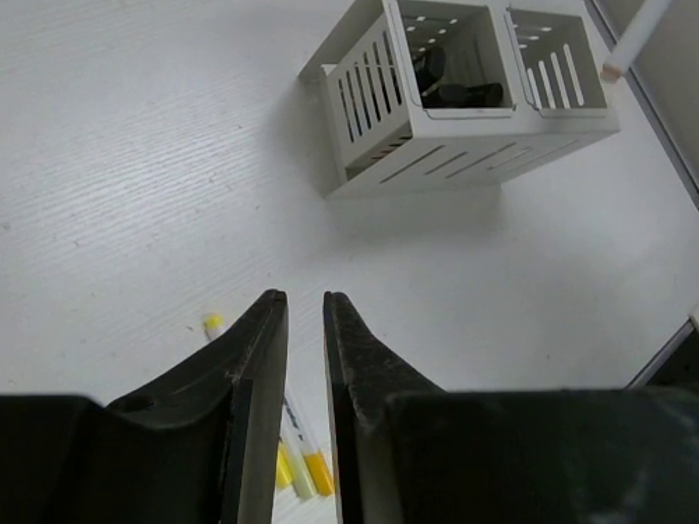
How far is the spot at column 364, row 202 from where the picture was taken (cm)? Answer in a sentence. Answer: The depth of the spot at column 364, row 202 is 44.0 cm.
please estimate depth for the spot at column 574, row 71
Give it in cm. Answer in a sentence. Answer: Along the camera's viewing axis, the spot at column 574, row 71 is 41.3 cm out.
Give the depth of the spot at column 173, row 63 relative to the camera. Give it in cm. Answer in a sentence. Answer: Seen from the camera, the spot at column 173, row 63 lies at a depth of 38.9 cm.
